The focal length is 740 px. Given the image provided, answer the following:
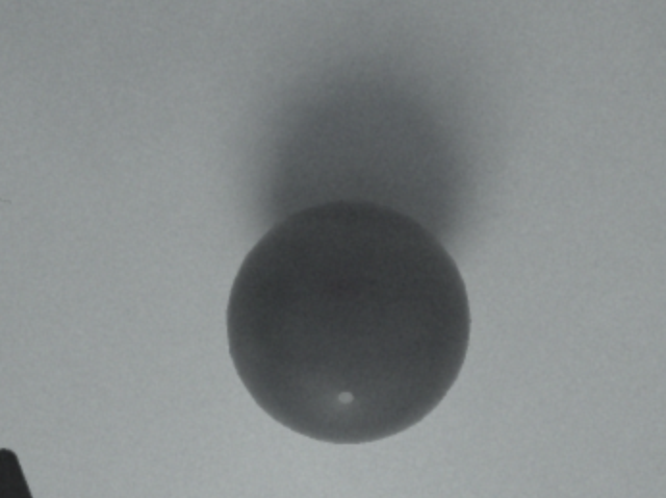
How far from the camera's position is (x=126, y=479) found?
0.181 metres

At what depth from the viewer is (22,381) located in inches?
6.65

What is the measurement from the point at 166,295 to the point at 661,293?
0.103 meters

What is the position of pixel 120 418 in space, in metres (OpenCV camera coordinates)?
(-0.048, 0.039, 0.173)

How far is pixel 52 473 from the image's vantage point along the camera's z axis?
181 millimetres

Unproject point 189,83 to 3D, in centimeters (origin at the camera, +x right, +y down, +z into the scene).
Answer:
(-2.5, -2.9, 13.6)

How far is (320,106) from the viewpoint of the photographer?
137mm

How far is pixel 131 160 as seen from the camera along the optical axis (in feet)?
0.471

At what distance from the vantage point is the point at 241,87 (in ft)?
0.447

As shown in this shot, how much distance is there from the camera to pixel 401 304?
11.3 cm

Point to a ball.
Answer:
[349, 322]

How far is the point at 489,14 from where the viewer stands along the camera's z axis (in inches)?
5.03
